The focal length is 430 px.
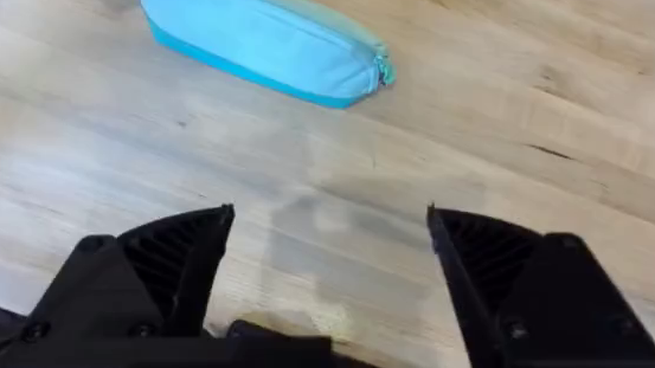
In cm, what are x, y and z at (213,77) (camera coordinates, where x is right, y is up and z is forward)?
(-11.7, 11.0, 44.4)

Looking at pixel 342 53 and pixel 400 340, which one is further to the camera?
pixel 400 340

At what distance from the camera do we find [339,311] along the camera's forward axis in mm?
456

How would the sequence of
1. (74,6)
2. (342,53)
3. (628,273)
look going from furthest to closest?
1. (628,273)
2. (74,6)
3. (342,53)

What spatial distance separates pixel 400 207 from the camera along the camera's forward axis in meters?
0.456

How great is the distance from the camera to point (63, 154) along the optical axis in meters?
0.438

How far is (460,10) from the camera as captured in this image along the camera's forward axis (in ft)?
1.490

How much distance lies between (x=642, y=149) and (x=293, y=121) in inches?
14.81

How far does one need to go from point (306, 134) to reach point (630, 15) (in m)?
0.371

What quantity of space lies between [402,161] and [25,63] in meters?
0.397

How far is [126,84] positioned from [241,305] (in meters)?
0.256

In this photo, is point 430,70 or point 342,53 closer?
point 342,53

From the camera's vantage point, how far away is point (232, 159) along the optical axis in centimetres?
44.7

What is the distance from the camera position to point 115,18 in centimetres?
43.8

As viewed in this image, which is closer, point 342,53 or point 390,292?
point 342,53

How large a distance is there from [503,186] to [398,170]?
0.114 meters

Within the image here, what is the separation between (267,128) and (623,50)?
390 mm

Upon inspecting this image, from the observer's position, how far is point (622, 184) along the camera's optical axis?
0.466 m

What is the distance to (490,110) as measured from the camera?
18.03 inches

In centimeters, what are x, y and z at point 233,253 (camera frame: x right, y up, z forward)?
(-9.7, -7.2, 44.9)

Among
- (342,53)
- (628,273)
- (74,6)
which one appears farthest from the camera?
(628,273)

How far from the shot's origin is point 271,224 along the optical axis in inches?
17.72

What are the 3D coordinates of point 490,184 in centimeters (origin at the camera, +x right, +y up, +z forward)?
(17.3, 0.0, 46.0)
